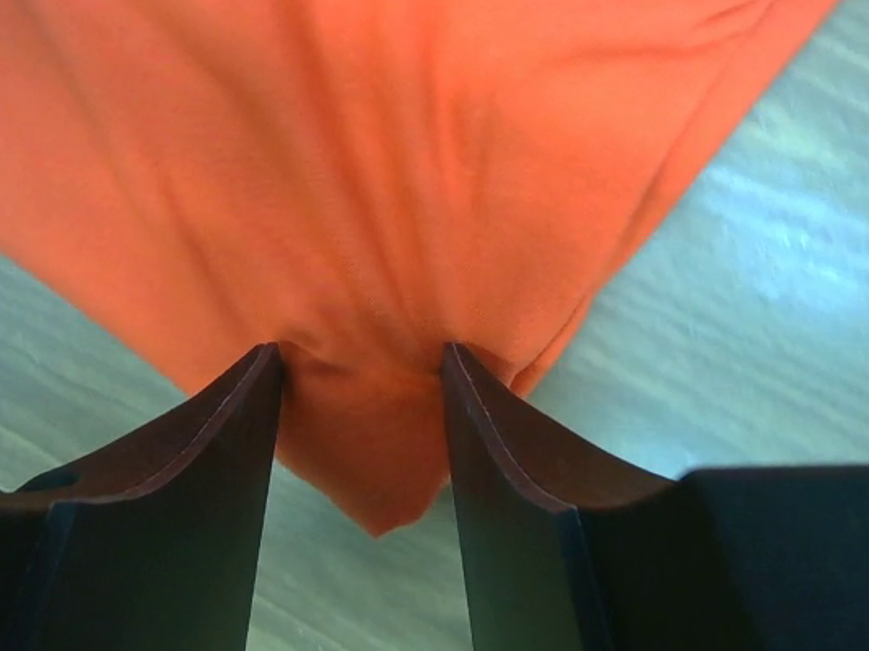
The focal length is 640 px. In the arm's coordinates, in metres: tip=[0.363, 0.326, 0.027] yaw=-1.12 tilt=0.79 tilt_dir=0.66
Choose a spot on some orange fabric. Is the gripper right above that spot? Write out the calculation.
Orange fabric: at (360, 124)
Spot straight below the gripper: (367, 351)
Error right in the image ≈ -0.001 m
Error up in the image ≈ 0.055 m
Image right, in the arm's axes = (cos(yaw), sin(yaw)) = (cos(-1.12), sin(-1.12)) = (0.436, -0.900)
Image up, in the arm's axes = (-sin(yaw), cos(yaw)) = (0.900, 0.436)
Move = error right × image right + error up × image up = -0.001 × (0.436, -0.900) + 0.055 × (0.900, 0.436) = (0.049, 0.025) m
New position = tip + move = (0.363, 0.326) + (0.049, 0.025) = (0.412, 0.351) m
Distance to move = √(0.049² + 0.025²) = 0.055 m
Lined up (within 0.02 m)? 0.055 ≥ 0.02, so no
